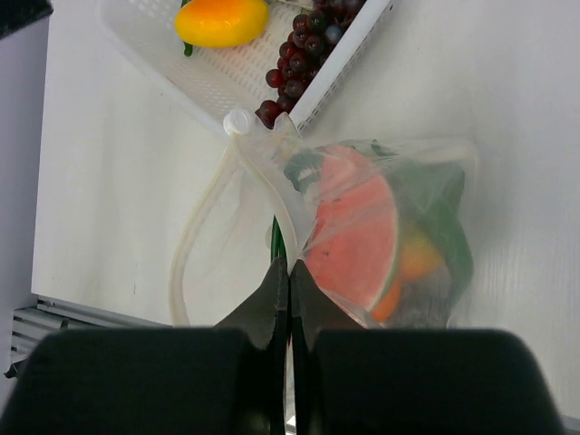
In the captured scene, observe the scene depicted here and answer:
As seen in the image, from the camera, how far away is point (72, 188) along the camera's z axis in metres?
0.63

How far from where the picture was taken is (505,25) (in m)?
0.33

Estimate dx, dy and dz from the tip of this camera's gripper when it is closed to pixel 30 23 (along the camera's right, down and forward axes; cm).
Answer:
(-14.4, -13.0, 4.6)

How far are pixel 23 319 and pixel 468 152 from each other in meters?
0.81

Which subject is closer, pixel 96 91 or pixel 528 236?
pixel 528 236

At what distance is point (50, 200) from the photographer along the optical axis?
2.152 feet

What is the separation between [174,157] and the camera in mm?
517

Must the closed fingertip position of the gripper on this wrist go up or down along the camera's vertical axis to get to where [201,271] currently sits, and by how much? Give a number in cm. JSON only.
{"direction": "down", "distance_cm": 4.9}

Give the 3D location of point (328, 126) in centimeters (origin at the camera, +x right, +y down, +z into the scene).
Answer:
(4.0, -11.0, 41.0)

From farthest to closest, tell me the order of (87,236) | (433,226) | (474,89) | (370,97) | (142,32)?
(87,236)
(142,32)
(370,97)
(474,89)
(433,226)

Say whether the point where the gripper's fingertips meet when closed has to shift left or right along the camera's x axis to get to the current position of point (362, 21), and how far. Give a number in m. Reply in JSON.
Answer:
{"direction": "right", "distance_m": 0.059}

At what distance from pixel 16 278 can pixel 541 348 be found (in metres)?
0.85

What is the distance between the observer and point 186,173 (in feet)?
1.66

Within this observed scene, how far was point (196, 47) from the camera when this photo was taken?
494 mm

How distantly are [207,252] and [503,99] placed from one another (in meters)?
0.38

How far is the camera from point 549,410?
0.03 m

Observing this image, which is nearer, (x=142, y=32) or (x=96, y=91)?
(x=142, y=32)

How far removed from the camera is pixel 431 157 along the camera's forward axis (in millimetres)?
346

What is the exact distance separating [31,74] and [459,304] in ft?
2.78

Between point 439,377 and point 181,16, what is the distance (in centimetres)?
51.0

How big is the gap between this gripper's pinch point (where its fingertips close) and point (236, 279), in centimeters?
32.3

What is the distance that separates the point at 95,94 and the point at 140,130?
5.47 inches

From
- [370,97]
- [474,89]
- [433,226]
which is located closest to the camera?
[433,226]

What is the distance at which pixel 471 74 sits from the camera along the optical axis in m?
0.34

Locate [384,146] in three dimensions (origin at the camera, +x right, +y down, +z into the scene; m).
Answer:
(0.095, -0.079, 0.371)

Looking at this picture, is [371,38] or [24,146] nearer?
[371,38]

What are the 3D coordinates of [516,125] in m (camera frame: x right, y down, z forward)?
(0.206, -0.089, 0.326)
